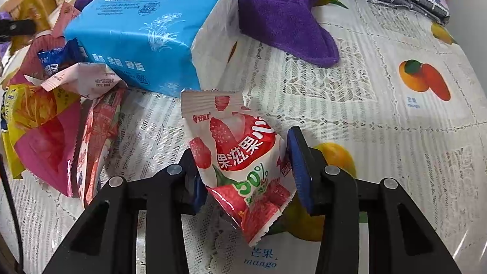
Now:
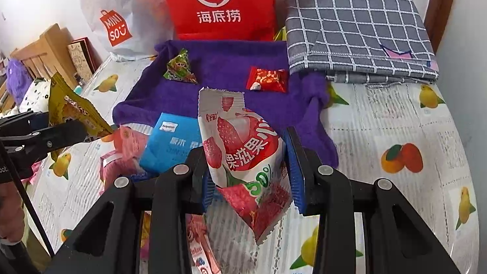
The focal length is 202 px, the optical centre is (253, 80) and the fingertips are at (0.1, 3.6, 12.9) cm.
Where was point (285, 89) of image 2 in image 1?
out of view
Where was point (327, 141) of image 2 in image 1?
[322, 33]
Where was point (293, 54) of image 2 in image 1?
out of view
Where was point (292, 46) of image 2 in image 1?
out of view
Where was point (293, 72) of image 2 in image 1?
out of view
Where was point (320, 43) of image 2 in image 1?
out of view
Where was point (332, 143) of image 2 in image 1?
[329, 37]
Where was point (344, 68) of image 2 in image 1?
out of view
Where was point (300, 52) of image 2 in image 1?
out of view
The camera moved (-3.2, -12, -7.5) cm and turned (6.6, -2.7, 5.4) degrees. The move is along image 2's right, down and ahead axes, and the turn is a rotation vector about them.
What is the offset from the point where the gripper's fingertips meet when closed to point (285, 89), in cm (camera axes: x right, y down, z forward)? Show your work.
Match in image 1: out of view, so can't triangulate
Depth by eye: about 34.2 cm
Right of the camera = (x - centre x) * depth / focal length = (285 - 253) * 34.2 / 202 = 5.4 cm
Down from the camera = (y - centre y) * depth / focal length = (89 - 80) * 34.2 / 202 = 1.5 cm
Offset = (right, down, depth) - fingertips = (5.4, 1.5, 34.2) - (0.1, 3.6, 12.9) = (5.3, -2.1, 21.3) cm
Between the fingers? no
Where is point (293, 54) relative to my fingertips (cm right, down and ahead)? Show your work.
Match in image 1: out of view, so can't triangulate
Depth by eye: about 34.6 cm
Right of the camera = (x - centre x) * depth / focal length = (293 - 253) * 34.6 / 202 = 6.9 cm
Down from the camera = (y - centre y) * depth / focal length = (54 - 80) * 34.6 / 202 = -4.5 cm
Offset = (right, down, depth) - fingertips = (6.9, -4.5, 34.6) - (0.1, 3.6, 12.9) = (6.8, -8.1, 21.7) cm
Between the fingers? no
